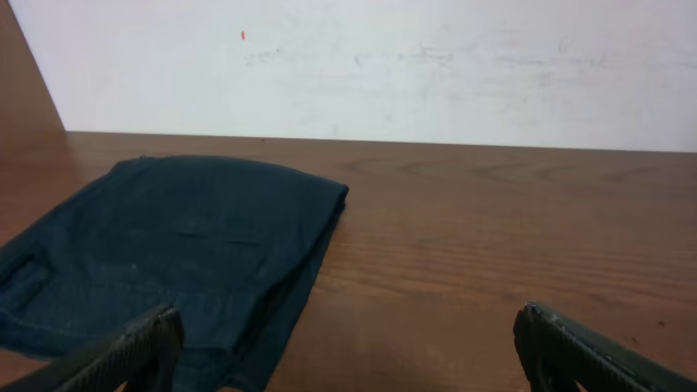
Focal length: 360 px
In 3D, how far are the fingertips from the navy garment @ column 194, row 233? Roughly is fine.

262 mm

